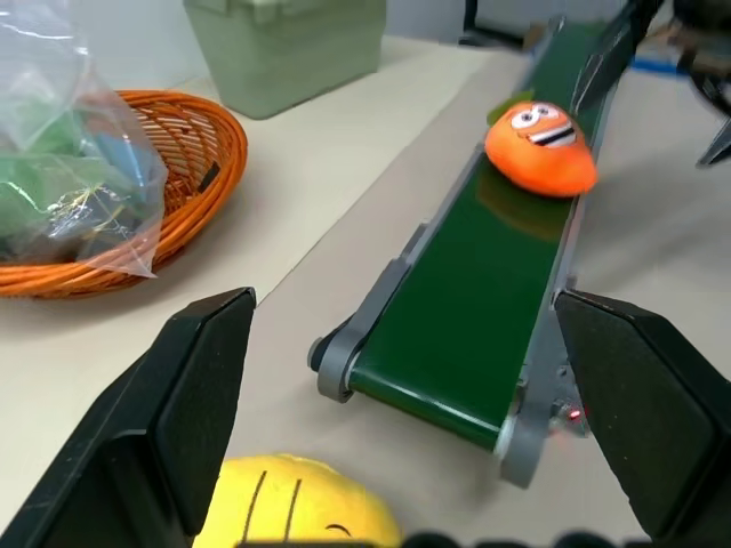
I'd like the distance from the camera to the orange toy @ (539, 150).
Roughly 31.8 centimetres.
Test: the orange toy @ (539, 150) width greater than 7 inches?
No.
